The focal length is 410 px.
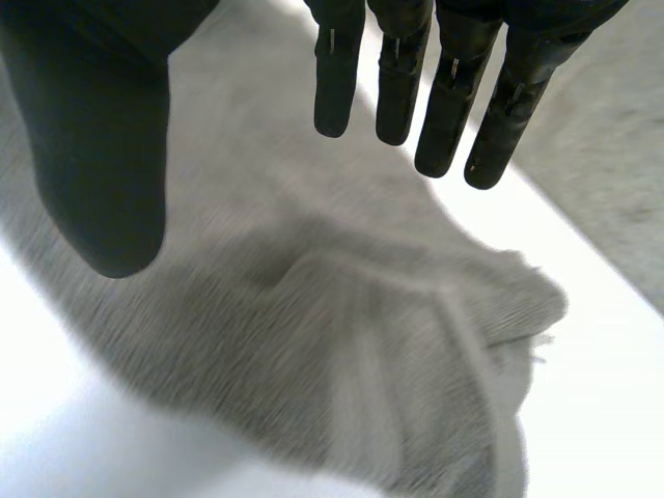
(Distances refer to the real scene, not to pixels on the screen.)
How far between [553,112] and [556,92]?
0.03 meters

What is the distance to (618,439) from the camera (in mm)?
397

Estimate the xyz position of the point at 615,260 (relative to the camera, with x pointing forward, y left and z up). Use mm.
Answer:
(582, -413, -22)

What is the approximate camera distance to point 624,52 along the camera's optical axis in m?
0.53

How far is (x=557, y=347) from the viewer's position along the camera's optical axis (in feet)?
1.41

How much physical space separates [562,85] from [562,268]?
0.27 m

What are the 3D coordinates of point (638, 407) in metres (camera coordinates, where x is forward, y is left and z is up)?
(0.427, -0.327, -0.171)

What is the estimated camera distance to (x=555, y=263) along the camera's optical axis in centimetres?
51.4

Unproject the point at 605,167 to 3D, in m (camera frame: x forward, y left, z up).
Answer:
(0.570, -0.390, 0.110)

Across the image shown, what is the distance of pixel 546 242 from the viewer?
0.53m

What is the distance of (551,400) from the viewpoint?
0.39 metres

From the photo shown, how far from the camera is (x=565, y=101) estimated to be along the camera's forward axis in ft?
1.93

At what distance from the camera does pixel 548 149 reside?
2.019ft

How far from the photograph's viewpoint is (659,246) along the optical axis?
1.789 ft

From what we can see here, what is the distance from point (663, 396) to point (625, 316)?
0.10m

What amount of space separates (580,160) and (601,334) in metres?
0.26

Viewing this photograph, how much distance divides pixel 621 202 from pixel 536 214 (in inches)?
4.66

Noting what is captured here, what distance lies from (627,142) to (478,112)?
0.21 metres
